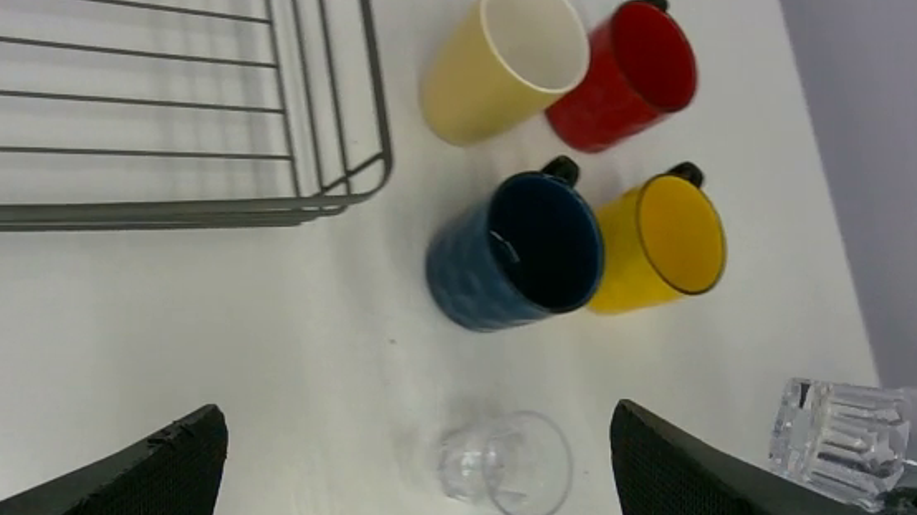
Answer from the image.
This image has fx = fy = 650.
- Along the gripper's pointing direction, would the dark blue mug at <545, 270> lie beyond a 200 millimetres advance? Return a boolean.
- True
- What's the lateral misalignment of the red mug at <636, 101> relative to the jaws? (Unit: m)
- Estimate: 0.157 metres right.
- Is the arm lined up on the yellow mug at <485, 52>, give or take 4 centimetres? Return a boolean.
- False
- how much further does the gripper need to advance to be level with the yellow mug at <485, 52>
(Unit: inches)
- It's 11.5 inches.
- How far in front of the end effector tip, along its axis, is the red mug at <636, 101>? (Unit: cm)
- About 34.2 centimetres.
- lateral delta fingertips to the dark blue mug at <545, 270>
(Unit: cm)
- Estimate: 8.8 centimetres right.
